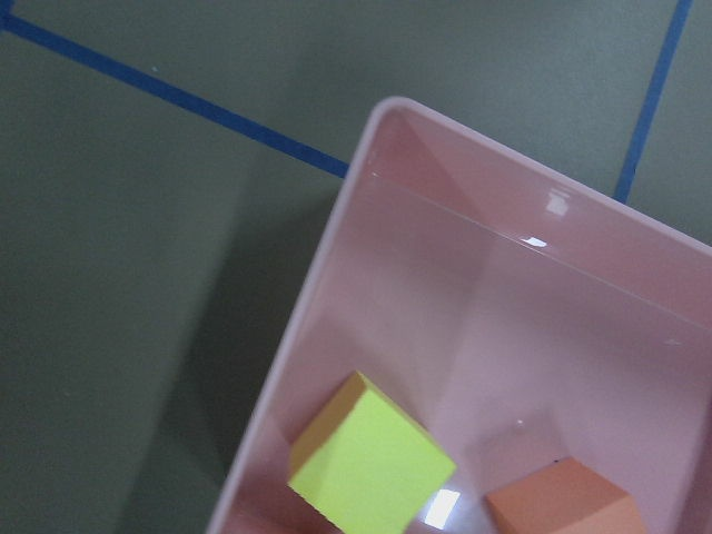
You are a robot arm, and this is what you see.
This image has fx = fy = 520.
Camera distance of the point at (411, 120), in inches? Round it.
~9 in

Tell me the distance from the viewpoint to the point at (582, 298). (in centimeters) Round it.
~34 cm

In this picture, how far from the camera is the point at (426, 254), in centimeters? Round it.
~33 cm

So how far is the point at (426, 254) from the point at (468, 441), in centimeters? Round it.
~12 cm

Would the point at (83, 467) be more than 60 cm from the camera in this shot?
no

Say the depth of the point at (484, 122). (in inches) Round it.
~13 in

